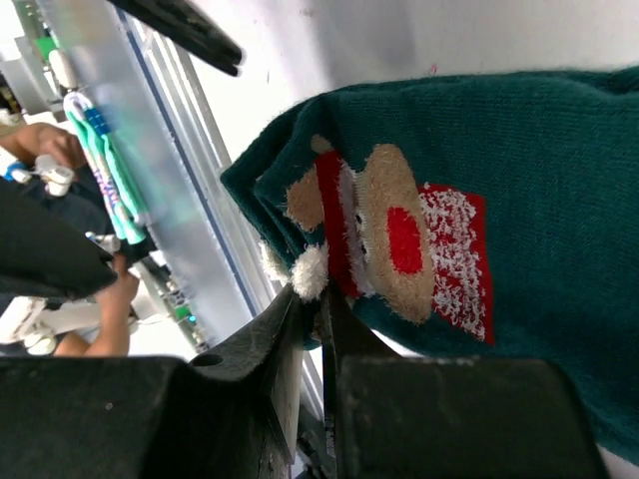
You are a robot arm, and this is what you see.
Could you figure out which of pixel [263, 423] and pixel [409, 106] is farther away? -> The farther one is pixel [409, 106].
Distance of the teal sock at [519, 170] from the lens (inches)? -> Its depth is about 2.9 in.
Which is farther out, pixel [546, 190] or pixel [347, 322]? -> Pixel [347, 322] is the farther one.
